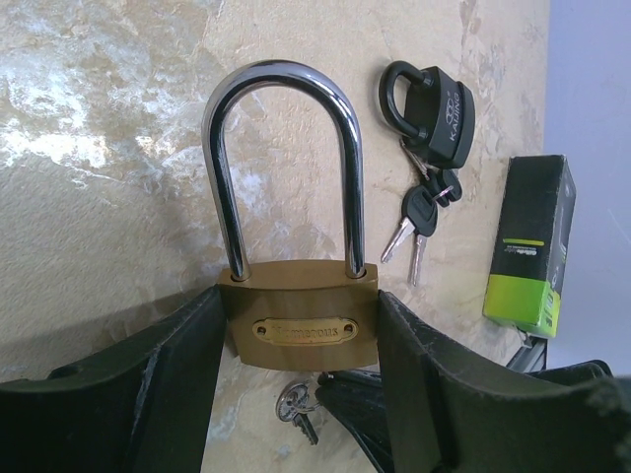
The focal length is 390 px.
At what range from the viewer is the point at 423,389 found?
0.086 m

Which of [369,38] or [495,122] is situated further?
[495,122]

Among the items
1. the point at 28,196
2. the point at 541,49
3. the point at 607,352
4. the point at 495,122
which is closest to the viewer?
the point at 28,196

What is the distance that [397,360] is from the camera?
0.113 meters

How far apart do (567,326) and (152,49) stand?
692 mm

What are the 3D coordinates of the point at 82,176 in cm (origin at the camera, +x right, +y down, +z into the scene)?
(-7.2, -1.9, 11.4)

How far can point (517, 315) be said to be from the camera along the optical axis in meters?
0.380

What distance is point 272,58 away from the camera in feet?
0.545

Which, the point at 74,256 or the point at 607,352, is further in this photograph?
the point at 607,352

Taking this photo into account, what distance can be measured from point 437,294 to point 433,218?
0.246 feet

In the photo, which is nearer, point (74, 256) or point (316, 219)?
point (74, 256)

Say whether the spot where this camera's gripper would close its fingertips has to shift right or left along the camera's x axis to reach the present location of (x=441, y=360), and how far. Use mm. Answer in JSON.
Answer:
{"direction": "right", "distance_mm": 34}

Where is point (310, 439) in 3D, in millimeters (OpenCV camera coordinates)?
(-6, 106, 203)

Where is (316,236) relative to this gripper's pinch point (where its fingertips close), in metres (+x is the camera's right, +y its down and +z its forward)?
(0.006, -0.026, 0.048)

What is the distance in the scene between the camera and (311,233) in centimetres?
19.3

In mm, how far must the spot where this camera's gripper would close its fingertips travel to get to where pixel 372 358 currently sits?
36

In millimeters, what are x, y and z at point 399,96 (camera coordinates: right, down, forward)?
(50, -92, 246)

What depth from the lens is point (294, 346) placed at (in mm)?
143

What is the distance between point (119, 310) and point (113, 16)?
0.305 feet

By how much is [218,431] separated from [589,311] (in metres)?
0.627

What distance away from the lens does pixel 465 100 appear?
25.6 cm

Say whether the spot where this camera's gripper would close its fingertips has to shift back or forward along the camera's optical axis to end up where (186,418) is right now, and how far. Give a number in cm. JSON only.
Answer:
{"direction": "back", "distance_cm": 4.3}

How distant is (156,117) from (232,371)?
0.104m

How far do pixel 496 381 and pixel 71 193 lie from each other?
121 millimetres

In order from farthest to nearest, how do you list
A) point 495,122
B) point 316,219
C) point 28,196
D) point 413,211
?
point 495,122, point 413,211, point 316,219, point 28,196

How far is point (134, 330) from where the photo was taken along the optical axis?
0.426 ft

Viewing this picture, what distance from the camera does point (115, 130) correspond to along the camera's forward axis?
0.121m
